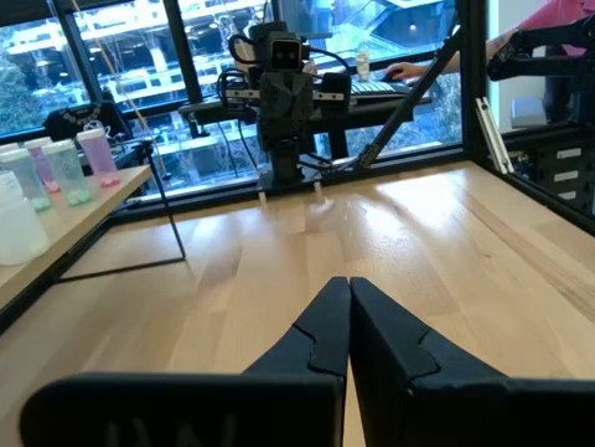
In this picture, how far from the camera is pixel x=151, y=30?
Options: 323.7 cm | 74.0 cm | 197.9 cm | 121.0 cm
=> 323.7 cm
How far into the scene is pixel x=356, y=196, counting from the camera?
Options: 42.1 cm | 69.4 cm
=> 69.4 cm
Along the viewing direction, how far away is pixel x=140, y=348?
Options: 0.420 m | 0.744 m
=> 0.420 m
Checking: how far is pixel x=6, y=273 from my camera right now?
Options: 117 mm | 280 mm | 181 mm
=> 280 mm
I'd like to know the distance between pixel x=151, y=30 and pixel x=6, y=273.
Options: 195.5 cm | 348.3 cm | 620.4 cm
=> 348.3 cm
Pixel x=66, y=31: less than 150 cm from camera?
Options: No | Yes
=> No
